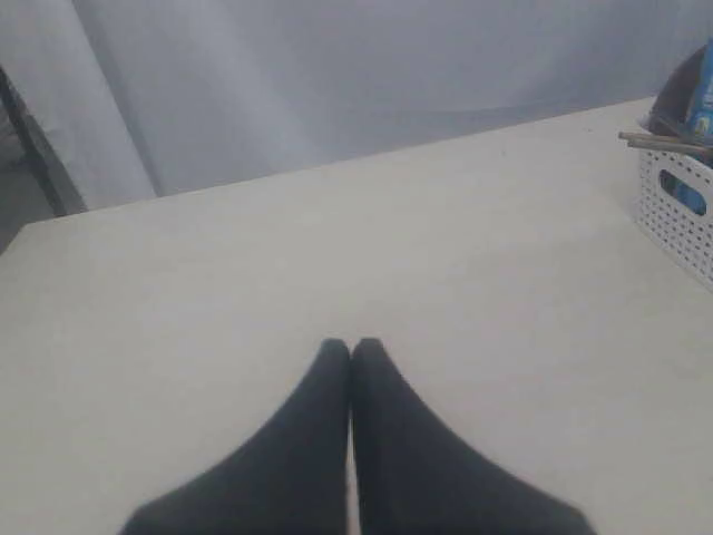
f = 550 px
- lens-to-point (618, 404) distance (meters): 0.321
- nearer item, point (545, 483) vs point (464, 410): point (545, 483)
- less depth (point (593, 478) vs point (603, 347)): point (593, 478)
